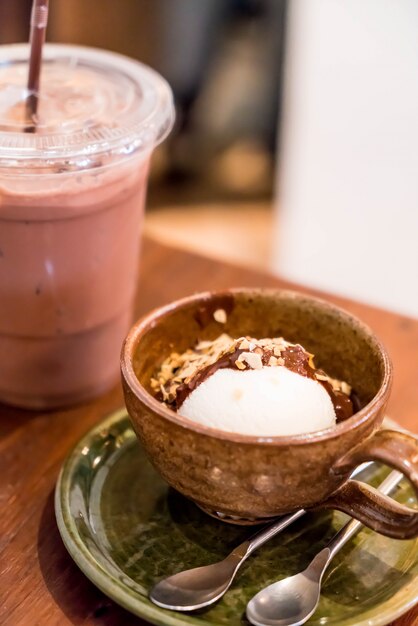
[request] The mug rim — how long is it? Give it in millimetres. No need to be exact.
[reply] 104 mm
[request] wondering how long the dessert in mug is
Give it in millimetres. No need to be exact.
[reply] 82 mm
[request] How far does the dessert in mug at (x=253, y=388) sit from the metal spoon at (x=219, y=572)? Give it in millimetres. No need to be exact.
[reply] 74 mm
